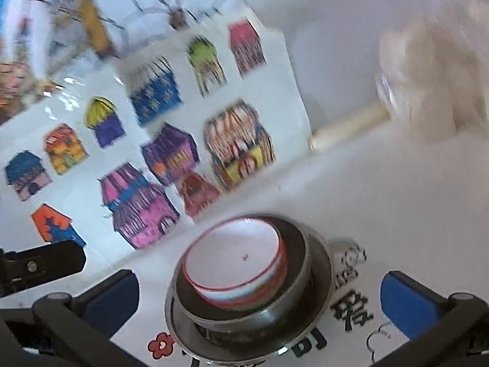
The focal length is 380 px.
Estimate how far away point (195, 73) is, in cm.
39.0
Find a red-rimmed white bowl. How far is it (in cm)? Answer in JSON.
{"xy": [233, 266], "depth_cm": 29.8}
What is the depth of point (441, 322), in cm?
7.3
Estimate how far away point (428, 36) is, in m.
0.362
